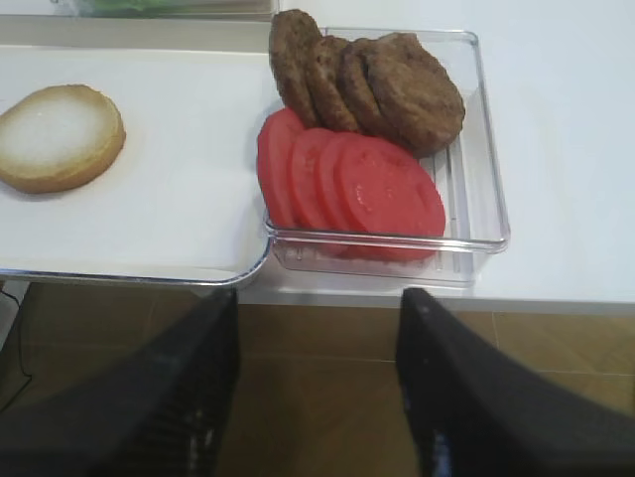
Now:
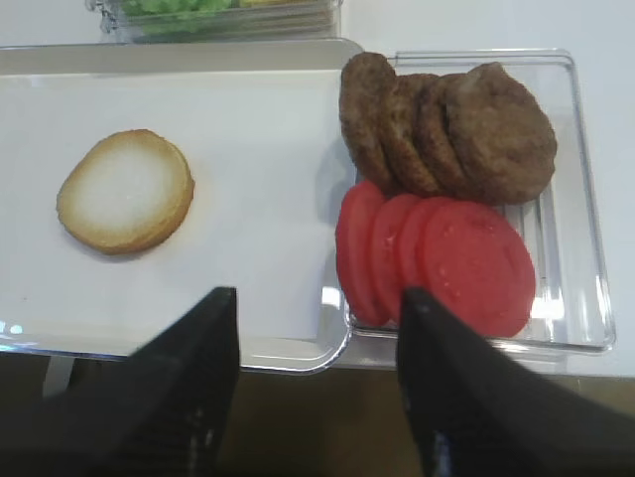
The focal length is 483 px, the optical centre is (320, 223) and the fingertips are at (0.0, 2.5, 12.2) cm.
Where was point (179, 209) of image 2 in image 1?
[107, 150]
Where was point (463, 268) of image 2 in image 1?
[378, 192]
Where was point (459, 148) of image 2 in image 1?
[377, 89]
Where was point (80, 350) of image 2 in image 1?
out of view
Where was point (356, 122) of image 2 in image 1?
[284, 54]
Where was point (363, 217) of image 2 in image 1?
[285, 137]
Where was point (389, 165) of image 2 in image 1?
[314, 105]
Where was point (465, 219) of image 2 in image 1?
[382, 153]
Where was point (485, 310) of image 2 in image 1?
[398, 231]
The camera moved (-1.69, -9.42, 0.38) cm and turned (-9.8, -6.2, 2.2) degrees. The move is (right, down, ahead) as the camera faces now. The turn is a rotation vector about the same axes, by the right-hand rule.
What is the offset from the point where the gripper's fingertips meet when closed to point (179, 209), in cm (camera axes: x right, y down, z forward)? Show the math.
Same point in image 1: (107, 150)
Lens distortion: small
Corrected for the turn = (107, 150) rotated by (9.8, 6.2, -2.2) degrees = (156, 75)
Shift in y = 75 - 209 = -134 px
Pixels from centre = 75 - 223 = -148 px
Depth = (focal length · move down - pixels from centre · move ahead) / shift = (483 · (-9.42) - (-148) · 0.38) / (-134) = (-4549.86 - (-56.24)) / (-134) = -4493.62 / (-134) = 33.5 cm
Right of the camera = (x - centre x) · depth / focal length = (179 - 320) · 33.5 / 483 = -9.8 cm
Down from the camera = (y - centre y) · depth / focal length = (209 - 223) · 33.5 / 483 = -1.0 cm
From the fingertips = (right, down, depth) - fingertips = (-9.8, -1.0, 33.5) - (0.0, 2.5, 12.2) = (-9.8, -3.5, 21.3) cm
Would the fingertips close on that exact spot? no
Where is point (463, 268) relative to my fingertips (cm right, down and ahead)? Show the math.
Same point in image 1: (378, 192)
Lens distortion: small
Corrected for the turn = (378, 192) rotated by (9.8, 6.2, -2.2) degrees = (431, 102)
Shift in y = 102 - 268 = -166 px
Pixels from centre = 102 - 223 = -121 px
Depth = (focal length · move down - pixels from centre · move ahead) / shift = (483 · (-9.42) - (-121) · 0.38) / (-166) = (-4549.86 - (-45.98)) / (-166) = -4503.88 / (-166) = 27.1 cm
Right of the camera = (x - centre x) · depth / focal length = (463 - 320) · 27.1 / 483 = 8.0 cm
Down from the camera = (y - centre y) · depth / focal length = (268 - 223) · 27.1 / 483 = 2.5 cm
From the fingertips = (right, down, depth) - fingertips = (8.0, 2.5, 27.1) - (0.0, 2.5, 12.2) = (8.0, 0.0, 14.9) cm
Would the fingertips close on that exact spot? no
